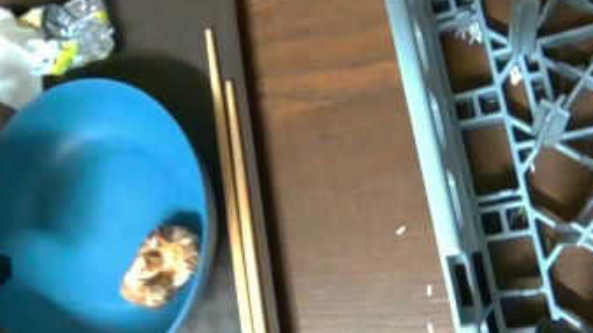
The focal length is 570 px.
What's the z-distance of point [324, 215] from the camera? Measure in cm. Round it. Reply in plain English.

From the viewpoint of this photo, point [324, 215] is 37 cm away.

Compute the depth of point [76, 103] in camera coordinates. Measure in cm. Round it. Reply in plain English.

The estimated depth of point [76, 103] from the camera is 41 cm.

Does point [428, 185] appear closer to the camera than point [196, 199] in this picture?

Yep

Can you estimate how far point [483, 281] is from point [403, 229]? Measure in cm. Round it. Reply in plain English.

A string stretched from point [403, 229] to point [483, 281] would measure 6 cm.

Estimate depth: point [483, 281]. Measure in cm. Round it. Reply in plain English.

In this image, the depth of point [483, 281] is roughly 31 cm.

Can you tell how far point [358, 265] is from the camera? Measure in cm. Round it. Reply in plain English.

Along the camera's viewing axis, point [358, 265] is 36 cm out.

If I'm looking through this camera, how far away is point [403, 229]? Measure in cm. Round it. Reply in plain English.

The estimated depth of point [403, 229] from the camera is 35 cm.

